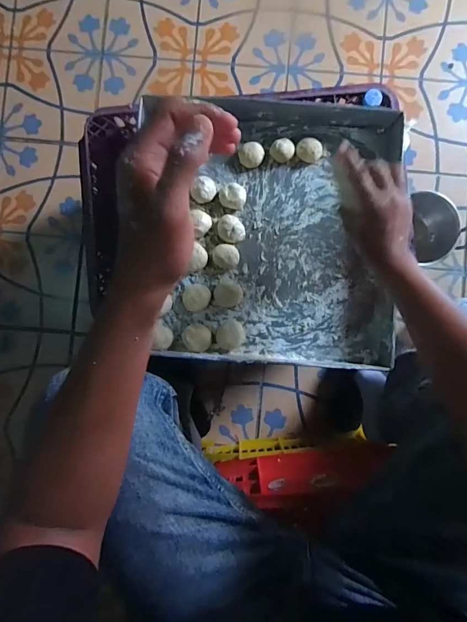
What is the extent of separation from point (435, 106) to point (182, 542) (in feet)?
3.706

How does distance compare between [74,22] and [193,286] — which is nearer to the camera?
[193,286]

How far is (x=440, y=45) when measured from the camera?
966mm

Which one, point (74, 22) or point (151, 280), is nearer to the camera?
point (151, 280)

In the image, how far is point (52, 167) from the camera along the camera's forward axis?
95.1 cm

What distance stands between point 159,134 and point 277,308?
451 millimetres

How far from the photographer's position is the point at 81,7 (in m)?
0.949

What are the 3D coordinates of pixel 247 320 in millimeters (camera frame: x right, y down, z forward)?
(25, 17, 657)

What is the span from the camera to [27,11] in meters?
0.952

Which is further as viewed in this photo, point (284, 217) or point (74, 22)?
point (74, 22)

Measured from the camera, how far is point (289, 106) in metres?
0.656

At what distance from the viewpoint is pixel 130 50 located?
960 millimetres

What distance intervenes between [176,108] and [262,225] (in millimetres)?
440

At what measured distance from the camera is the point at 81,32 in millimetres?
951

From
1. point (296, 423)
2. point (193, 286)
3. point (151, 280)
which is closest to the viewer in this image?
point (151, 280)

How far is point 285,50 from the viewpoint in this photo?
0.953 m

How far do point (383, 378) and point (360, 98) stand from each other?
1.872ft

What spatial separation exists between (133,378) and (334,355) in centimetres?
43.2

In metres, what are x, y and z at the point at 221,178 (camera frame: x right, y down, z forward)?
(-0.022, -0.248, 0.674)

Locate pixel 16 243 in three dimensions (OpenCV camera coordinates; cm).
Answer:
(-57.9, -18.0, 97.0)

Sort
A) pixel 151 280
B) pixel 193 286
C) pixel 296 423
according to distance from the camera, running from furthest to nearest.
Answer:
pixel 296 423, pixel 193 286, pixel 151 280

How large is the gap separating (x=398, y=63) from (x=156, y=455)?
1.122 m

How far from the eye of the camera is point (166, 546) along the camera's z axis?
0.404m
